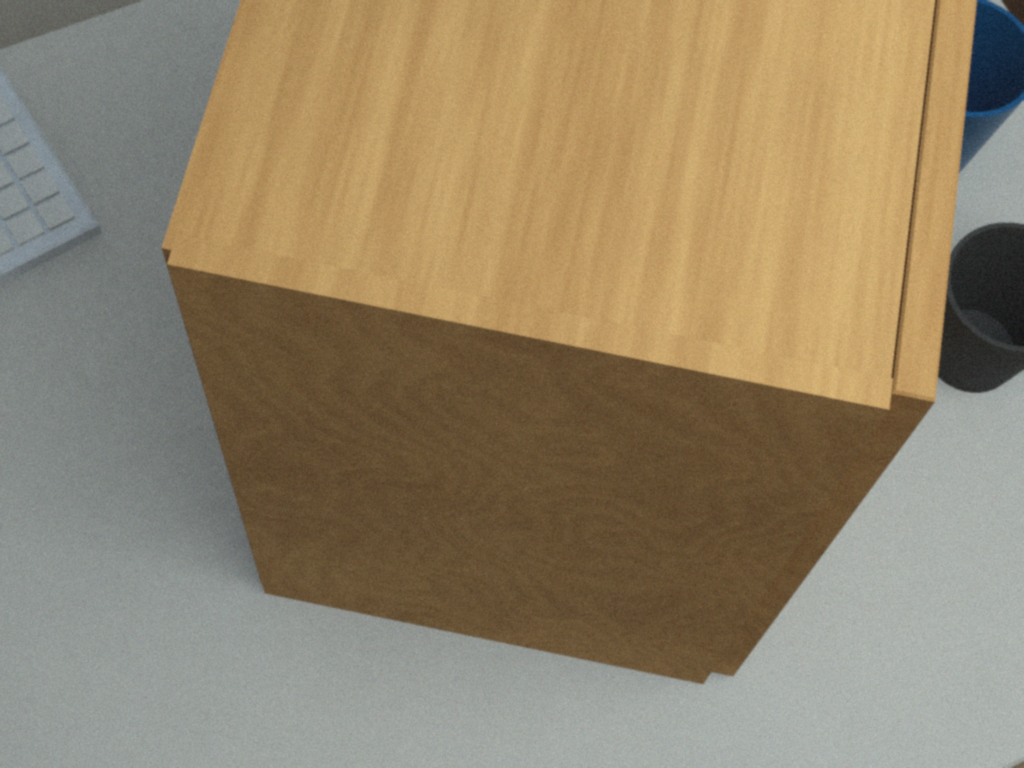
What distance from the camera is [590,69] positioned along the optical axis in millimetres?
580

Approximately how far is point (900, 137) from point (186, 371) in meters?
0.485

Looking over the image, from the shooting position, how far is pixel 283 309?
0.556 metres

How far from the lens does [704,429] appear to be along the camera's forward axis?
1.894 ft

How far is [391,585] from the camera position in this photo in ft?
2.714

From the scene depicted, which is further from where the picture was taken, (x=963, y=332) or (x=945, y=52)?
(x=963, y=332)

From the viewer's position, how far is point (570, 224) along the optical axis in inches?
21.86

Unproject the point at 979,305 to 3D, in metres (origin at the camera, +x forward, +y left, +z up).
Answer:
(0.968, -0.269, 0.045)

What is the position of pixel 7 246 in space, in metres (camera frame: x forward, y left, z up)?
(0.942, 0.283, 0.077)

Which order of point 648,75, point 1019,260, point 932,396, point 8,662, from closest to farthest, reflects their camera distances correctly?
point 932,396
point 648,75
point 8,662
point 1019,260

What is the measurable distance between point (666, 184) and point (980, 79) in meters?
0.479

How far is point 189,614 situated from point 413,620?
118 millimetres

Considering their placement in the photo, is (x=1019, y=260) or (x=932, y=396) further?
(x=1019, y=260)

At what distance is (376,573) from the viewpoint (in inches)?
32.03

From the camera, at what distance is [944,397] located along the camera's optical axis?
3.130 feet

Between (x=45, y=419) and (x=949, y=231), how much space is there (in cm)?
54.3

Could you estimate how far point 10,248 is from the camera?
942 mm
